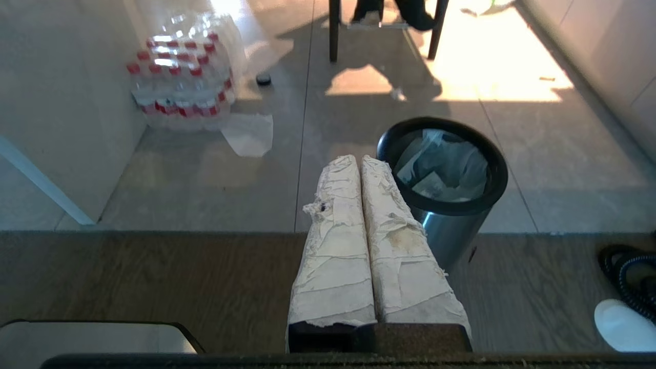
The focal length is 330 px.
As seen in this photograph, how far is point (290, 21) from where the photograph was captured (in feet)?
5.006

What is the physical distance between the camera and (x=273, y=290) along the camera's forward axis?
2.468 feet

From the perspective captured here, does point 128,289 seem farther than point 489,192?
Yes

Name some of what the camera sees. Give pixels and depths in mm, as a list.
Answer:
- bin [443, 169]: 641 mm

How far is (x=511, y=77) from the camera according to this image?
1.256 m

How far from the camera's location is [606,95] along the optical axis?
1.138 m

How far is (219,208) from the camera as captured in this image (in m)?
0.887

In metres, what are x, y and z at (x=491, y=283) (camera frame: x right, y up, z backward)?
(0.375, -0.222, -0.763)

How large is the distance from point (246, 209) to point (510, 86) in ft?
3.432

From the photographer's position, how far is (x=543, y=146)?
102.7 cm

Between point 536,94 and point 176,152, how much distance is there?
4.120 ft

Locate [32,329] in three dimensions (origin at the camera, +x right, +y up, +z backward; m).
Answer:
(-0.406, -0.195, -0.453)

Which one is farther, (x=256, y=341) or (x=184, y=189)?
(x=184, y=189)

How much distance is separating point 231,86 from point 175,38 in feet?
0.707

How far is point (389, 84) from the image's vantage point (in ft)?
4.016

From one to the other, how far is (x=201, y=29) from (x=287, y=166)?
0.536 metres

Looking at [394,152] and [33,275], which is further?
[33,275]

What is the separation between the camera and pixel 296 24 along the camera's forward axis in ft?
4.939
